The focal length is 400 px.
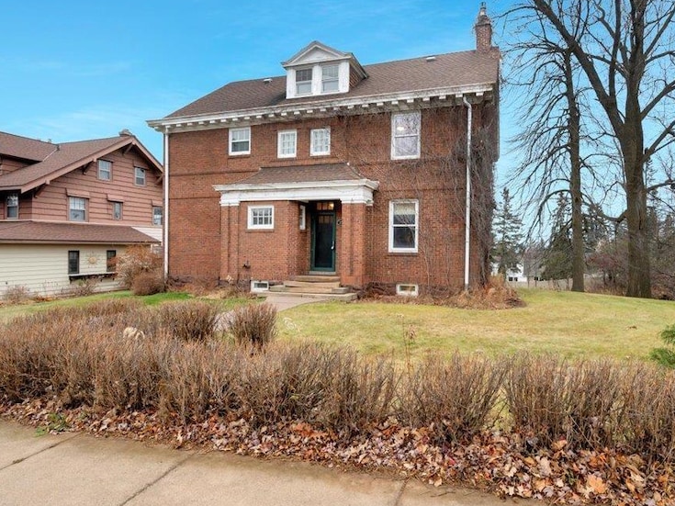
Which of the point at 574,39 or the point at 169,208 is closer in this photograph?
the point at 574,39

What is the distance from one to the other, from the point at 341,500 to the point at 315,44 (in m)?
16.9

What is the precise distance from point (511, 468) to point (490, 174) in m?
12.4

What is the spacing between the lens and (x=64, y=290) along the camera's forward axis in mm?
23040

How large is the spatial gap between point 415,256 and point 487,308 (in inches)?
138

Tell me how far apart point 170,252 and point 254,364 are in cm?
1598

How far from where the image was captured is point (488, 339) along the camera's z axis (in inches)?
305

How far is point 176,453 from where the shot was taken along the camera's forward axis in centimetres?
404

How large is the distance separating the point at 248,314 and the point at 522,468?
481 cm

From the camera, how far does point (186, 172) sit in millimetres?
18238

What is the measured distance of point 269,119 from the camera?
1650 cm

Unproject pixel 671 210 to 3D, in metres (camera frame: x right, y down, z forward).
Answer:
(13.84, -1.75, 15.15)

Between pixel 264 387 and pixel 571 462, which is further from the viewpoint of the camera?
pixel 264 387

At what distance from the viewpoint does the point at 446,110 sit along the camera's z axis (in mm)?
13577

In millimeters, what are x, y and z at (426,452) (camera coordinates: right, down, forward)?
(770, 1685, 3418)

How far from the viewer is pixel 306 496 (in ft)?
10.5

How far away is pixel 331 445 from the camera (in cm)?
374

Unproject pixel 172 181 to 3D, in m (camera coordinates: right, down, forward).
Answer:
(-7.38, -3.29, 18.61)

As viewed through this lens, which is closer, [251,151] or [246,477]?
[246,477]

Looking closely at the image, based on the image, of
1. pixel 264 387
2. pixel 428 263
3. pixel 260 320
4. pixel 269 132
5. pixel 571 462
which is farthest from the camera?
pixel 269 132

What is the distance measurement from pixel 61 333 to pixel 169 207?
45.7 feet

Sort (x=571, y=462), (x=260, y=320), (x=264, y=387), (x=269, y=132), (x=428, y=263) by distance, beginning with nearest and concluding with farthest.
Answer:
(x=571, y=462)
(x=264, y=387)
(x=260, y=320)
(x=428, y=263)
(x=269, y=132)

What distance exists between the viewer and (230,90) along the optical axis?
790 inches
